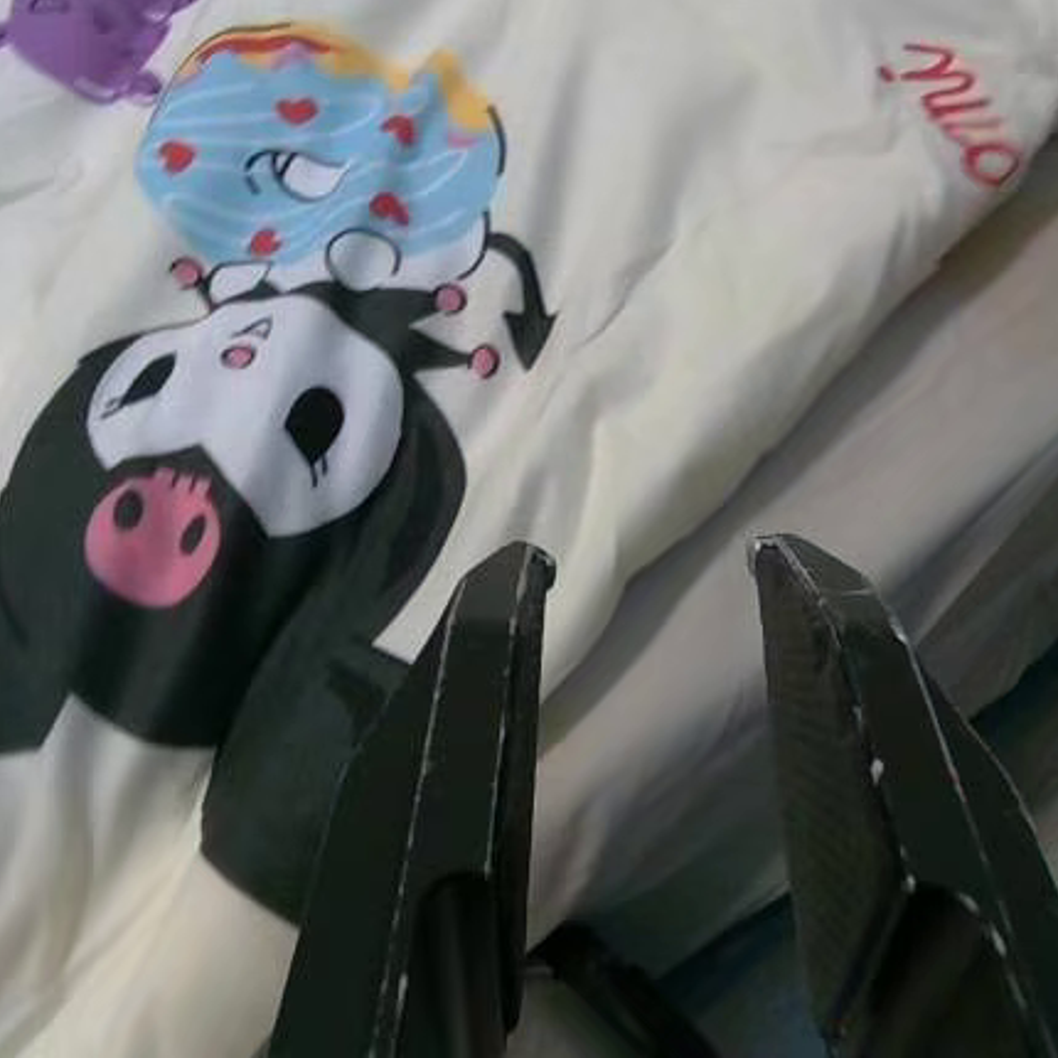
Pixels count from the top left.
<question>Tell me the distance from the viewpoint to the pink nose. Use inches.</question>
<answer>11</answer>
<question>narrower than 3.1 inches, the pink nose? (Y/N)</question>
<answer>Y</answer>
